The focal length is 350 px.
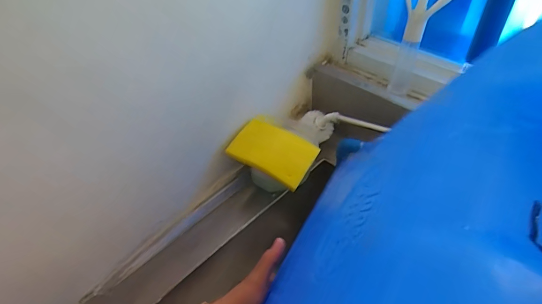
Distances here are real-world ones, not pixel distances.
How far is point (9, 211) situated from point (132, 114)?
6.69 inches

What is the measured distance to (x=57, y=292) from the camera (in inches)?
20.53

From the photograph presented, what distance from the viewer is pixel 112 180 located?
1.596 ft

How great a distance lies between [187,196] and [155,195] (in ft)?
0.24

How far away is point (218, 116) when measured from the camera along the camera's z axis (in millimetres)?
614

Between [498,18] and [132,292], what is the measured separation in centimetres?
61.9

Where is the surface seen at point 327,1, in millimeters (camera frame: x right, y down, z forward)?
(123, -324, 753)

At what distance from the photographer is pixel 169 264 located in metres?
0.62

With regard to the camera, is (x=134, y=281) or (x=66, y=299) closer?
(x=66, y=299)

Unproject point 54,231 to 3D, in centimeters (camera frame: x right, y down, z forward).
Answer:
(-28.8, 10.5, 46.5)

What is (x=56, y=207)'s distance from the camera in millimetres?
441

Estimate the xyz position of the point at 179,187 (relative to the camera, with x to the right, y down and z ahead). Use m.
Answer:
(-0.160, 0.063, 0.615)

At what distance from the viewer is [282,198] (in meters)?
0.70

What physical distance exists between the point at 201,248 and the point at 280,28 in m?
0.45

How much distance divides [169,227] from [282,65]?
39.4cm

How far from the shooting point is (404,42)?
65.5cm

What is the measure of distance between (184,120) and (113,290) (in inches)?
11.94

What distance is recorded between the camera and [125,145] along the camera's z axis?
45.9cm

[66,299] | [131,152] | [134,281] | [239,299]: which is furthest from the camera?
[134,281]

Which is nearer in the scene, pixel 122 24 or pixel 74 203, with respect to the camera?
pixel 122 24

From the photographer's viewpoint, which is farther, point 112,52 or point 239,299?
point 239,299

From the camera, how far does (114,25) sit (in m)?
0.32

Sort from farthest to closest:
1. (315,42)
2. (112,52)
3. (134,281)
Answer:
(315,42) > (134,281) > (112,52)
